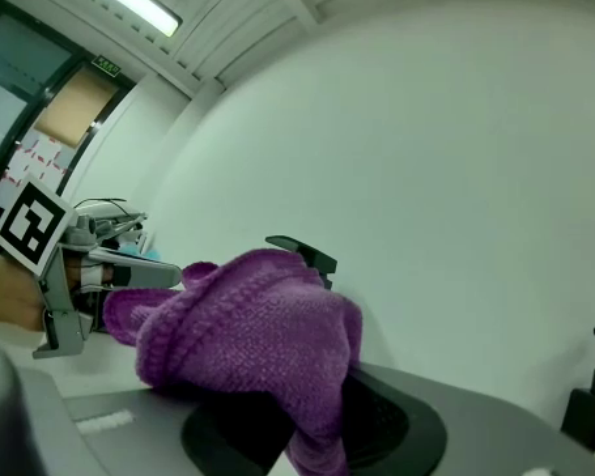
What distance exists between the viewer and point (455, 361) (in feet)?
0.480

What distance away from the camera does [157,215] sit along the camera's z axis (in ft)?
4.063

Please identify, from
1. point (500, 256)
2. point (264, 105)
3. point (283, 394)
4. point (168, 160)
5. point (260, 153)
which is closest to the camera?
point (283, 394)

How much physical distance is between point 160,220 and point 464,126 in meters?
1.430

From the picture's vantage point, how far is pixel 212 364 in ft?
0.199

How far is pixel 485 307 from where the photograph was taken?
0.149m

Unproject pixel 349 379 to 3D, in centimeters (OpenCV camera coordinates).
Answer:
(2.3, 6.5, 7.5)

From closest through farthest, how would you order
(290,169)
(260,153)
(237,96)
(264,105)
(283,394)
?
(283,394)
(290,169)
(260,153)
(264,105)
(237,96)

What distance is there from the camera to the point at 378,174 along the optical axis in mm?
308

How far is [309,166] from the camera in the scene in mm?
431

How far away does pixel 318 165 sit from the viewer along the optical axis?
41.5cm

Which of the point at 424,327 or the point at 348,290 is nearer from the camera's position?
the point at 424,327

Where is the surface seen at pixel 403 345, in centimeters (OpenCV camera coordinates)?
(12.1, 12.4, 18.8)

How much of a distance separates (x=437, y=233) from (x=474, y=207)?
0.200 ft

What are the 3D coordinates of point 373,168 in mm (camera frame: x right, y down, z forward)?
(129, -124, 321)

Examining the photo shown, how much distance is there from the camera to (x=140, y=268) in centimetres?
17.1

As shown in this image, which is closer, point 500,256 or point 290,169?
point 500,256

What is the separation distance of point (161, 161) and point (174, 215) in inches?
47.99

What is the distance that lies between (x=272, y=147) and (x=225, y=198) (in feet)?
0.720

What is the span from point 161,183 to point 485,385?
2.224 m

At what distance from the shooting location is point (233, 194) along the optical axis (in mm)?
610

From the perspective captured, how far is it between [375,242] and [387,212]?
0.050 meters
